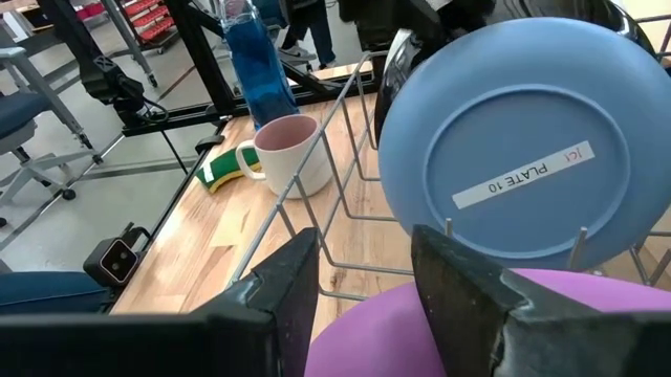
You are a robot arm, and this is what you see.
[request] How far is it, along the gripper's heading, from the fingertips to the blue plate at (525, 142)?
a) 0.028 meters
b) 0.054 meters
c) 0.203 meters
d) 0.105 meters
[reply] d)
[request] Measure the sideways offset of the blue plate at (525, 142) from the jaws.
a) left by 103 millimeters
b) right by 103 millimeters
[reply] b)
